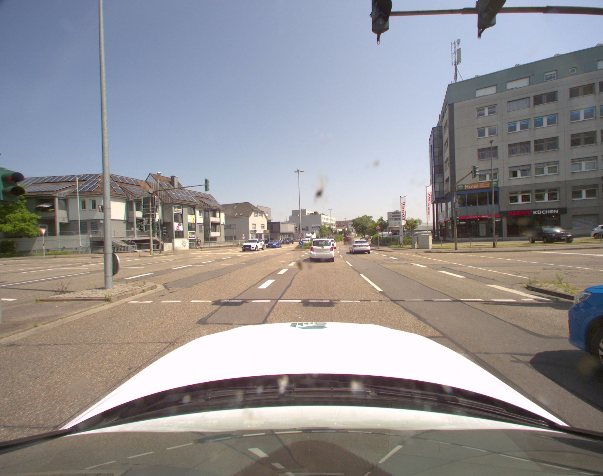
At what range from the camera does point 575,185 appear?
28.0 m

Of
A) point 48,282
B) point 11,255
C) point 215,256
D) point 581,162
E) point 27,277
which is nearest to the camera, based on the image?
point 48,282

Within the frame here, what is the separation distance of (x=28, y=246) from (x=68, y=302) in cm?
3911

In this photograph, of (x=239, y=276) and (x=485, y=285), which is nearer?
(x=485, y=285)

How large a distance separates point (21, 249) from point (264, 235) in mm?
46925

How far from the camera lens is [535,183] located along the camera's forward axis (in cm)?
2950

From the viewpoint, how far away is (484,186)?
104 feet

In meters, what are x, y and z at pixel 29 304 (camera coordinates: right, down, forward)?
(-6.77, 1.64, 5.53)

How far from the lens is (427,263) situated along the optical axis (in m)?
12.8

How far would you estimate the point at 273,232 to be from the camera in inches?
3082

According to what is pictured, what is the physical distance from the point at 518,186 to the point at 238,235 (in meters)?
58.2

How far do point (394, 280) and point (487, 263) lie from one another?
7644 mm

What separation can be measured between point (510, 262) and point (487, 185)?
25127 mm

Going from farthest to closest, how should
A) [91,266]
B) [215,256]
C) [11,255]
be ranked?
1. [11,255]
2. [215,256]
3. [91,266]

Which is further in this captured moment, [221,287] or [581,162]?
[581,162]

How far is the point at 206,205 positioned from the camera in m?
46.6

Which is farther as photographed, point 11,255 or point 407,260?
point 11,255

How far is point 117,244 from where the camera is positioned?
29131mm

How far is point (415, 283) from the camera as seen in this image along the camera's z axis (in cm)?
746

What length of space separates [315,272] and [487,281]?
6229mm

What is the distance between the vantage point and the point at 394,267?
1144cm

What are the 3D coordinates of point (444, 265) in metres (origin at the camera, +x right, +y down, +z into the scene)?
(7.21, 1.49, 11.73)

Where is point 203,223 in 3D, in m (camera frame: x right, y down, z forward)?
(-21.16, -2.62, 46.89)
